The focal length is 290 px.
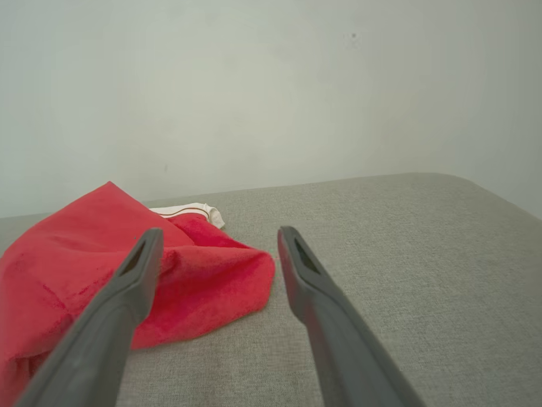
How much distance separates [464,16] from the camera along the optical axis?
54.9 cm

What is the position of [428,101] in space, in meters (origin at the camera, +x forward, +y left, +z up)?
(0.601, -0.296, 0.193)

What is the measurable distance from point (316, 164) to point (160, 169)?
1.082 ft

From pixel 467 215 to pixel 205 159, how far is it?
0.447 m

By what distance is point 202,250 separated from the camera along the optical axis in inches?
7.92

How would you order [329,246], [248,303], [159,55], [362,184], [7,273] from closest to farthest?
[7,273] < [248,303] < [329,246] < [362,184] < [159,55]

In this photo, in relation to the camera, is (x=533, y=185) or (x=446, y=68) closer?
(x=446, y=68)

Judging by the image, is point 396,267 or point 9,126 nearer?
point 396,267

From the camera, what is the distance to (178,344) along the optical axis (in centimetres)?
19.6

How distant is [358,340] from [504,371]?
18.6 centimetres

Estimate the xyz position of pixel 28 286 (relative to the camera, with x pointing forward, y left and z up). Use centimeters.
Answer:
(13.5, 13.2, -4.5)

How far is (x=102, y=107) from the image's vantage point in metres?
0.534

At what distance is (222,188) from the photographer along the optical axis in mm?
625

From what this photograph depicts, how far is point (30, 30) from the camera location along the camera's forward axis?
1.540 ft

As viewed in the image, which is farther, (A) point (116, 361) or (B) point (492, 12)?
(B) point (492, 12)

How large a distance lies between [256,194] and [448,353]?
295 millimetres

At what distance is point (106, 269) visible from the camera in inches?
6.03

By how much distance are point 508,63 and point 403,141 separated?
0.717 feet

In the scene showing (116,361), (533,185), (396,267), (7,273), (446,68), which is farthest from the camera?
(533,185)

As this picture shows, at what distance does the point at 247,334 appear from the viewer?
0.204m

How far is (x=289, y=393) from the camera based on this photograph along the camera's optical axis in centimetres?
16.9

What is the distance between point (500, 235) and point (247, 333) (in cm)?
27.8

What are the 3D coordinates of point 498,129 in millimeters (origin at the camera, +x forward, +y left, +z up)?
(636, -451, 147)
